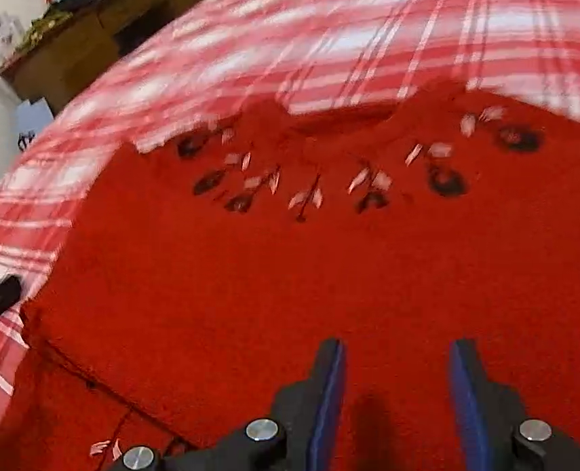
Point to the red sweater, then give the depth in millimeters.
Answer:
(389,264), 172 millimeters

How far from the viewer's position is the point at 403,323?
0.491 ft

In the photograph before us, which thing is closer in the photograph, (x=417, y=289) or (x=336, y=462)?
(x=336, y=462)

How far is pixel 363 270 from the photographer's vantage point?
0.176 metres

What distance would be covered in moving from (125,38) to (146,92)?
5.735 ft

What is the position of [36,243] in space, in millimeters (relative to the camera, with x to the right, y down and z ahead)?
(-277, 7, 387)

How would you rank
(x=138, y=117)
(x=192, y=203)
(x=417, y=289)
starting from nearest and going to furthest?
(x=417, y=289), (x=192, y=203), (x=138, y=117)

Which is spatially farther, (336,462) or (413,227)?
(413,227)

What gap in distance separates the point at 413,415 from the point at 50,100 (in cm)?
213.7

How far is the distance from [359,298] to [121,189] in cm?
21.9

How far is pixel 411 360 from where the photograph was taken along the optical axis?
138 mm

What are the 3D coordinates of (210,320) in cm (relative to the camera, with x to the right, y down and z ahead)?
(-3.9, 4.0, 19.3)

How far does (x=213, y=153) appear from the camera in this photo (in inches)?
12.25

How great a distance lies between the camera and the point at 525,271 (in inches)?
5.49

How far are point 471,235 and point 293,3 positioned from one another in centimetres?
59.0

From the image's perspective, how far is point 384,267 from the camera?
172 mm

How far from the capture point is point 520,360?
4.69 inches

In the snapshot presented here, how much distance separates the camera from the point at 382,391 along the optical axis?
0.444 ft
